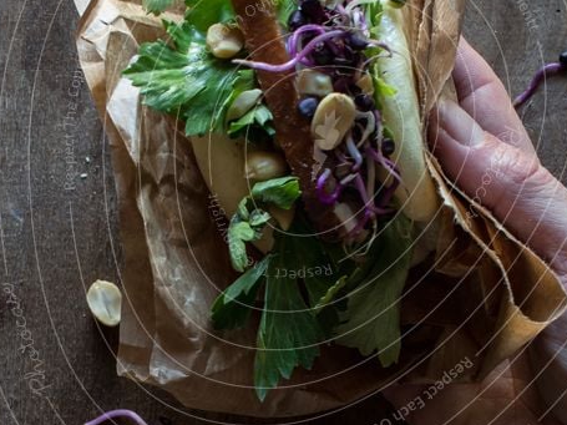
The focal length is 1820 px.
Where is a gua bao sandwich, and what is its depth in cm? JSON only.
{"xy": [299, 100], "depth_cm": 52.5}
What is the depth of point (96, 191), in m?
0.607
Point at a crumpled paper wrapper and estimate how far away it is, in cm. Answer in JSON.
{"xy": [190, 224], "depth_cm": 56.2}
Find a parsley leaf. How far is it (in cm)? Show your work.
Pixel: (284, 324)
Edge pixels: (263, 399), (288, 234)
Size in pixels = sqrt((288 - 263)^2 + (399 - 234)^2) = 167 px
Physical size: about 4.9 cm
Distance from the camera = focal length * physical size / size in pixels = 1820 * 4.9 / 167 = 53.4 cm
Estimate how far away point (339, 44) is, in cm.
52.3
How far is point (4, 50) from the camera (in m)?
0.612
